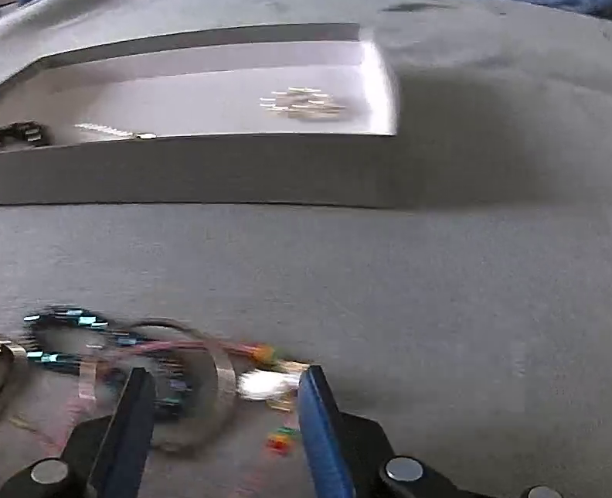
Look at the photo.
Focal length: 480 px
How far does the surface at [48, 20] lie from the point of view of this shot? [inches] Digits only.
23.4
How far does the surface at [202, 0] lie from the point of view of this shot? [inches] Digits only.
24.6
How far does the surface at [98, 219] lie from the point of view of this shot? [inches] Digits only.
8.6
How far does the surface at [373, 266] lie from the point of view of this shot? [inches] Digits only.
7.4
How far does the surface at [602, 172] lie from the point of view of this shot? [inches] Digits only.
9.6
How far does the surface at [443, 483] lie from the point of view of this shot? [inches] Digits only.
2.9
